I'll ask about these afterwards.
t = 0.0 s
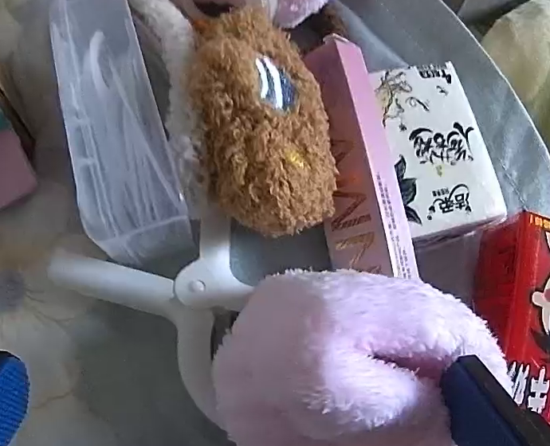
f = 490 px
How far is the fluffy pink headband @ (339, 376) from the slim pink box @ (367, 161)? Around 8.1 cm, point to point.
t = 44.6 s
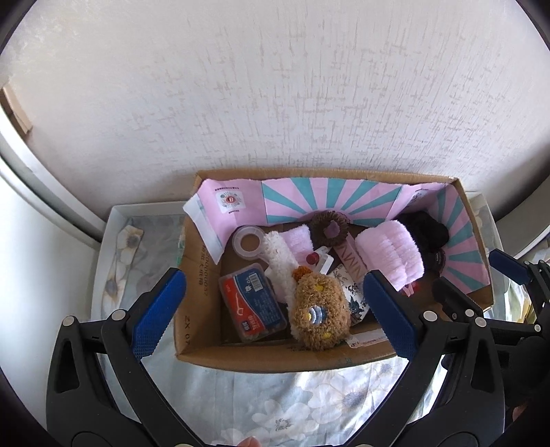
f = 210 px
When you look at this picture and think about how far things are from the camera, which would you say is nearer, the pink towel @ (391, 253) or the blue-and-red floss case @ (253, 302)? The closer one is the pink towel.
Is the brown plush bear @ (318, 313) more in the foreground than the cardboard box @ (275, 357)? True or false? False
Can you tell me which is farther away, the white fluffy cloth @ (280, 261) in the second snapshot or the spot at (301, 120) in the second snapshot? The white fluffy cloth @ (280, 261) in the second snapshot sits farther back.
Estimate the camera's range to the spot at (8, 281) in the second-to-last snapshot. Roughly 16.2 cm.
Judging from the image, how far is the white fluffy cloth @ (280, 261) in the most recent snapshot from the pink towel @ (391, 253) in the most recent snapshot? Roughly 11.5 cm.
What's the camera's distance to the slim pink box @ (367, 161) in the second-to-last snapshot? That's 15.9 cm.
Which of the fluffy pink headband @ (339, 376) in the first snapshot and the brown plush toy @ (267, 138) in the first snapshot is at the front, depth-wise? It looks like the fluffy pink headband is nearer.
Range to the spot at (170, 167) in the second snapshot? 22.5 cm from the camera.
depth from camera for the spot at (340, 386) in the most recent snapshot Somewhere near 19.8 cm.
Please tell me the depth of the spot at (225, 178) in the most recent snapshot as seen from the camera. Close to 21.7 cm.
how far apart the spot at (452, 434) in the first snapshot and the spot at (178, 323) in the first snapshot Close to 9.2 cm.
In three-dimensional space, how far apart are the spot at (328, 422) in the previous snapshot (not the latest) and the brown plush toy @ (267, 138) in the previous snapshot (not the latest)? Estimated: 7.6 cm.
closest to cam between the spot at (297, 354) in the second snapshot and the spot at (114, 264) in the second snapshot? the spot at (297, 354) in the second snapshot
